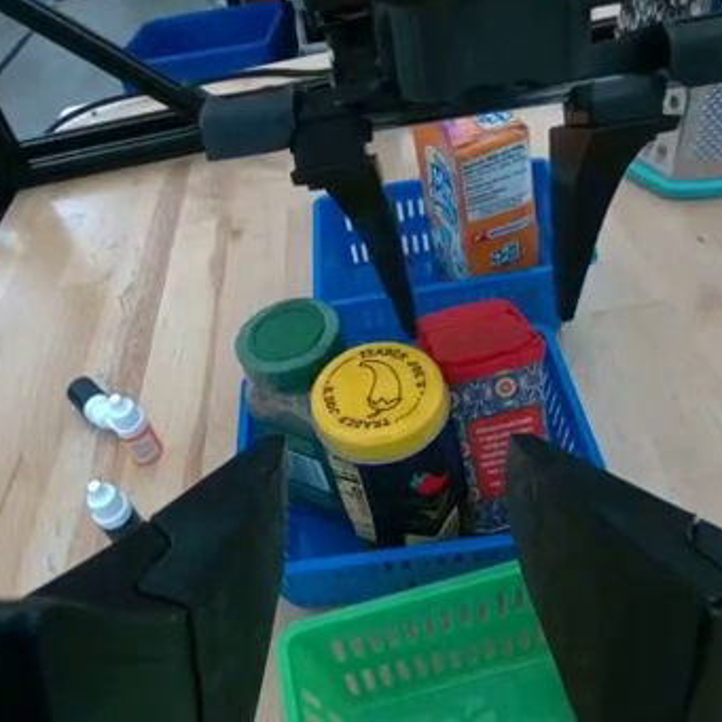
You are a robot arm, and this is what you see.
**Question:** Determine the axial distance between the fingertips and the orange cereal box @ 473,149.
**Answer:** Still 248 mm.

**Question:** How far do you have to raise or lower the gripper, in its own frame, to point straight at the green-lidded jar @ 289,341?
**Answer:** In the end effector's frame, the vertical correction needed to align with the green-lidded jar @ 289,341 is 38 mm down.

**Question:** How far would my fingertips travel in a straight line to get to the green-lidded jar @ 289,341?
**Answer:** The gap is 169 mm.

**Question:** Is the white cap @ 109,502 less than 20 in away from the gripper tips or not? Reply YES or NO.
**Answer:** YES.

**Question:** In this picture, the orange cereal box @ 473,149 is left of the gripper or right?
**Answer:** Easy: right.

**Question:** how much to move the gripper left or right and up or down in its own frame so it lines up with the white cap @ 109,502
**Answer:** Aligning the claw with the white cap @ 109,502 in the gripper's own frame takes 115 mm left and 127 mm down.

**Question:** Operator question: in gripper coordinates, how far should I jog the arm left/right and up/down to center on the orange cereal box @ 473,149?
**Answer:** It's 59 mm right and 30 mm up in the gripper's frame.

